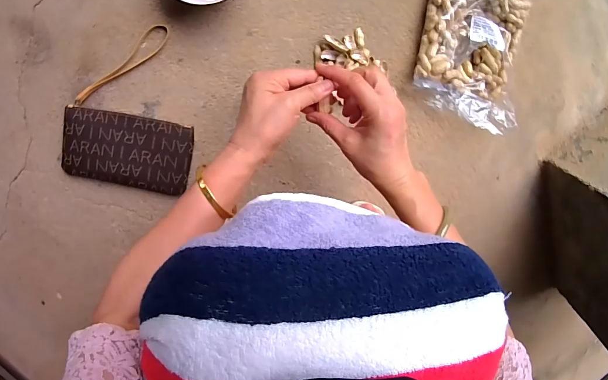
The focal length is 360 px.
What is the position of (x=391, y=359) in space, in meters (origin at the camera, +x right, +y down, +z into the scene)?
(0.045, 0.082, 0.161)

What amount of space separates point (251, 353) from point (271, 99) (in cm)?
21.8

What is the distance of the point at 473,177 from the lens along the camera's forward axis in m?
0.572

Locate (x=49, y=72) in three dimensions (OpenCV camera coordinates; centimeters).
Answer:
(-36.2, -18.1, 40.9)

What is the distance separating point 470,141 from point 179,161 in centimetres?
45.3

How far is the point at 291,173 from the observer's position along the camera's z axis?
526mm

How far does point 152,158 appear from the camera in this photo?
47.0cm

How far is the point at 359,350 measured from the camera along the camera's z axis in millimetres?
162

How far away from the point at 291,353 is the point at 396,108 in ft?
0.790

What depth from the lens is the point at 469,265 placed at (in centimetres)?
19.5

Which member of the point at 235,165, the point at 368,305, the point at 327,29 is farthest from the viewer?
the point at 327,29

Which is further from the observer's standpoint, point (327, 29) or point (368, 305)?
point (327, 29)

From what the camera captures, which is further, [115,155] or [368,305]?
[115,155]

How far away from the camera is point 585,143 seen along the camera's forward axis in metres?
0.520

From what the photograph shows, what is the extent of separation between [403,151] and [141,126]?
0.333m

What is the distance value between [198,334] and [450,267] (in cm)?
14.1

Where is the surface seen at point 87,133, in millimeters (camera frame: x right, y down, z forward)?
(-295, -84, 431)

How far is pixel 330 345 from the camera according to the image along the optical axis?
16.1 cm

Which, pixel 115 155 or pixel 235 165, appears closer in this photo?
pixel 235 165

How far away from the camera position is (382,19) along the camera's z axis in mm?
458

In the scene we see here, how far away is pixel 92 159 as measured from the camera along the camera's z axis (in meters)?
0.451

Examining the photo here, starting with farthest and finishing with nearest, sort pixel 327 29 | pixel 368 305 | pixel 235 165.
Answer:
pixel 327 29 → pixel 235 165 → pixel 368 305

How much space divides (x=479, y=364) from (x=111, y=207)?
52.6cm
